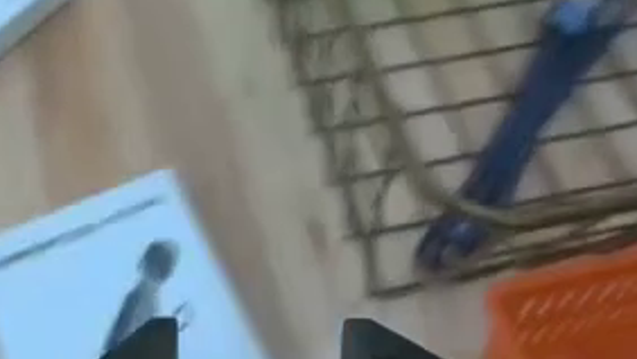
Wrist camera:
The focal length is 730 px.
Distance between pixel (39,107) and pixel (538,46) please
Use millimetres. Reply in plain English. Between pixel (39,107) and pixel (538,46), the distance is 222 millimeters.
Where along the depth axis is pixel (428,68), counting from the camera, in millimetres? Reply in plain English. The camera sees pixel (428,68) at a depth of 342 millimeters.
How far is pixel (39,107) from where the picture was taken, in millimetres? Reply in plain English. The estimated depth of pixel (39,107) from the camera is 302 millimeters.
Out of pixel (434,10) and pixel (5,337), which one is the farther away? Reply in plain English. For pixel (434,10) versus pixel (5,337), the deeper object is pixel (434,10).
